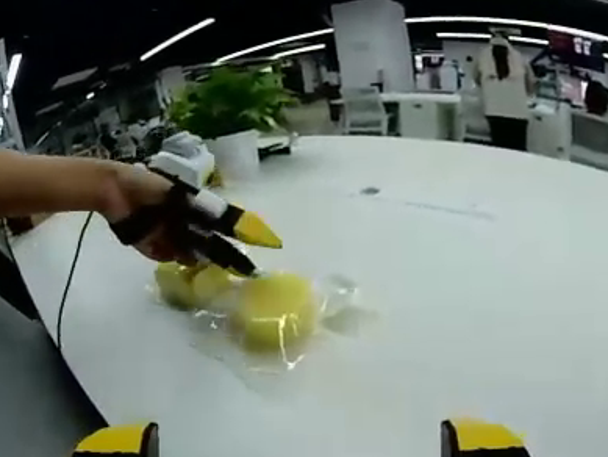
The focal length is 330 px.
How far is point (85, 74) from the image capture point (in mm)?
4333

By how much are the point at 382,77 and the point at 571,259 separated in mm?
5468

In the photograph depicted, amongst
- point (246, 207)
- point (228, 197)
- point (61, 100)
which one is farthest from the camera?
point (61, 100)

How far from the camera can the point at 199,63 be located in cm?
497.1

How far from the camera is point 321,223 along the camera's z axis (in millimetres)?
559

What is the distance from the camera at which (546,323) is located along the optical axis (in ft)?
0.887

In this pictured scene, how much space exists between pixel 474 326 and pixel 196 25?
5.805 meters

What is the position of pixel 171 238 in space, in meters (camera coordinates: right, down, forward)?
(-0.147, 0.008, 0.347)

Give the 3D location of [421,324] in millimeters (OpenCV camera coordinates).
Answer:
(119, 93, 307)

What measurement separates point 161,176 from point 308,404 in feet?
0.915

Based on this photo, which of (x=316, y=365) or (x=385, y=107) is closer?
(x=316, y=365)

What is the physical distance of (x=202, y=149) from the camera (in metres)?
0.379

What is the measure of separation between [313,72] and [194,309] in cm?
567.7

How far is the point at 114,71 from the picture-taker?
14.879 feet

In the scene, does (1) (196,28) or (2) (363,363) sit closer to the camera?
(2) (363,363)

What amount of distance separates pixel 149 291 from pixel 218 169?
512 millimetres

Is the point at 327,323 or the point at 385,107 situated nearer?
the point at 327,323

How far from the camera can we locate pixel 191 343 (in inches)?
13.01

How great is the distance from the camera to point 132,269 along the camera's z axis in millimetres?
518

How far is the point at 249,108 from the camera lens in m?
0.845

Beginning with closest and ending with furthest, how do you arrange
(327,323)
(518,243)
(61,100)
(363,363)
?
(363,363) → (327,323) → (518,243) → (61,100)

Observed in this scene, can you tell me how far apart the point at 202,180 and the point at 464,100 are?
3.068 metres

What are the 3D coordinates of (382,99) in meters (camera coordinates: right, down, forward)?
(0.806, -1.371, 3.223)
